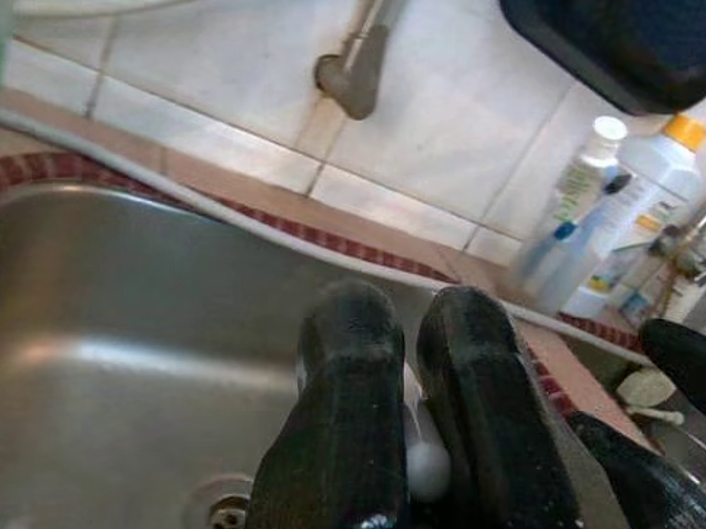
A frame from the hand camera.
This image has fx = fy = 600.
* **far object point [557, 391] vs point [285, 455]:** Point [557, 391].
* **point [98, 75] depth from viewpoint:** 43.8 centimetres.
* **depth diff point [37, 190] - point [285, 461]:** 29.1 centimetres.
